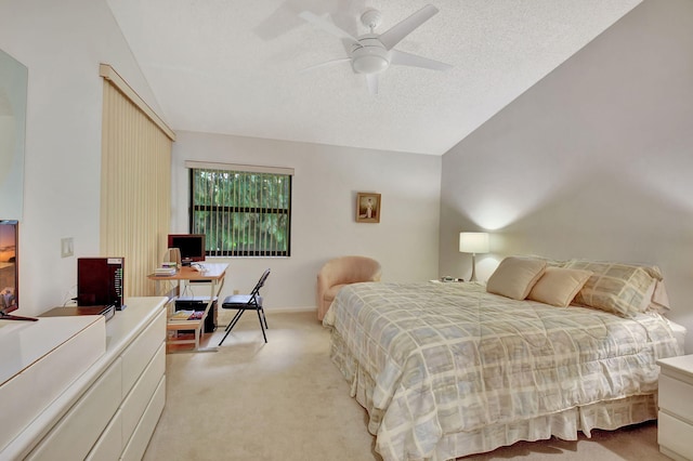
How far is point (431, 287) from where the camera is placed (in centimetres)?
308

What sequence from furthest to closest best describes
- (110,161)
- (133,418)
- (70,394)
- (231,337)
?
(231,337) > (110,161) > (133,418) > (70,394)

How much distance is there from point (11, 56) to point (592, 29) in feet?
13.3

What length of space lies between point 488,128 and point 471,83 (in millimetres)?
904

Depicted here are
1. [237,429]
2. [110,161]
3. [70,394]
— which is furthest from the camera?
[110,161]

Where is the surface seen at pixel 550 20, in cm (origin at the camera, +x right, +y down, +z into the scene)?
(173, -179, 269)

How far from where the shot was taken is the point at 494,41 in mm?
2885

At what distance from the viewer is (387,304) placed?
236cm

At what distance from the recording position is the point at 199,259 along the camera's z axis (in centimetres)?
388

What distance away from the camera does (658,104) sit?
8.09ft

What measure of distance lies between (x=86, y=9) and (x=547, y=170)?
4126mm

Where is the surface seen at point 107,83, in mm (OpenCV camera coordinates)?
(-1851, -1138, 2457)

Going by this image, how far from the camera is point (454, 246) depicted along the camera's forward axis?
4.86m

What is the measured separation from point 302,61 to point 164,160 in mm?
2111

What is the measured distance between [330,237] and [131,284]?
2544 millimetres

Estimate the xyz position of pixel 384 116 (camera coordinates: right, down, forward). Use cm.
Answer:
(50, -148, 409)

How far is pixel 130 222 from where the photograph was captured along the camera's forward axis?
9.78 feet

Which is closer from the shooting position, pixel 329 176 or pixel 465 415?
pixel 465 415

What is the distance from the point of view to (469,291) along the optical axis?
3.02 meters

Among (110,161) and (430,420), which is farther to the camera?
(110,161)

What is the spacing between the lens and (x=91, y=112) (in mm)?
2209

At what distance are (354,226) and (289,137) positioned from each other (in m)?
1.60
